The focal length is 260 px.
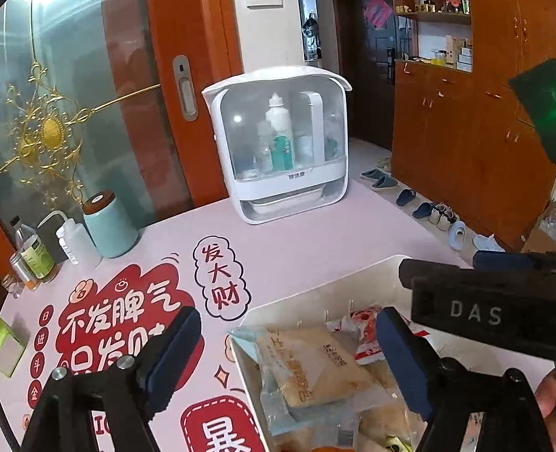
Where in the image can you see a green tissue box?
[1,342]

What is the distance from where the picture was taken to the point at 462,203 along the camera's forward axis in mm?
1491

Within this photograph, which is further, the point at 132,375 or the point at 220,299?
the point at 220,299

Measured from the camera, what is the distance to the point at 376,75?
2380mm

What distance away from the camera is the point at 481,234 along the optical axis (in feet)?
4.533

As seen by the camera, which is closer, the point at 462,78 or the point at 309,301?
the point at 309,301

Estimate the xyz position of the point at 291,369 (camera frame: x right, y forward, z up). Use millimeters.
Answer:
(11, 201, -125)

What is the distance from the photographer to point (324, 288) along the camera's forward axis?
0.953ft

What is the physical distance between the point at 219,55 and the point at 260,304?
51.6cm

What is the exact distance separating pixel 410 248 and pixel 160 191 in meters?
0.608

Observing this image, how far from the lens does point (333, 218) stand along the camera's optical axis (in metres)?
0.539

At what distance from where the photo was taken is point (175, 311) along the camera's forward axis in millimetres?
388

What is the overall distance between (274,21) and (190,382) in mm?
720

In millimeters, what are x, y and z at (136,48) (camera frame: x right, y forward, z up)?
(-319, 414, 406)

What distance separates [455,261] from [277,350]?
36.6 cm

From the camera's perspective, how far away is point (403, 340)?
0.289 ft

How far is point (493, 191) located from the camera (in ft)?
3.993

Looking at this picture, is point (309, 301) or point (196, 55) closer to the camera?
point (309, 301)

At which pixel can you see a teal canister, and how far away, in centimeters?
(108,226), 48.1 centimeters
